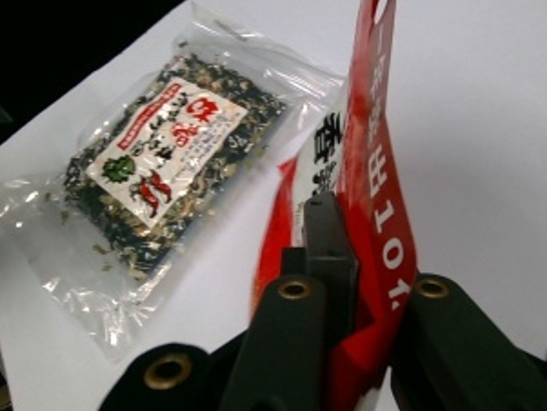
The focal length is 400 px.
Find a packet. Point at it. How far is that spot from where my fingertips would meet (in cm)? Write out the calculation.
Where the fingertips would meet: pixel (337, 227), depth ≈ 11.2 cm
Packet: pixel (104, 219), depth ≈ 31.9 cm
Ahead = object depth - fingertip depth = 31.9 - 11.2 = 20.7 cm
Right of the fingertips ≈ -17.2 cm
Down from the fingertips ≈ 0.9 cm
Distance = √(ahead² + right² + down²) = √(20.7² + (-17.2)² + 0.9²) = 26.9 cm
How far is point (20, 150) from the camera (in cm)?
41.0
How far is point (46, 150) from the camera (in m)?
0.40
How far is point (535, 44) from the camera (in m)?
0.28
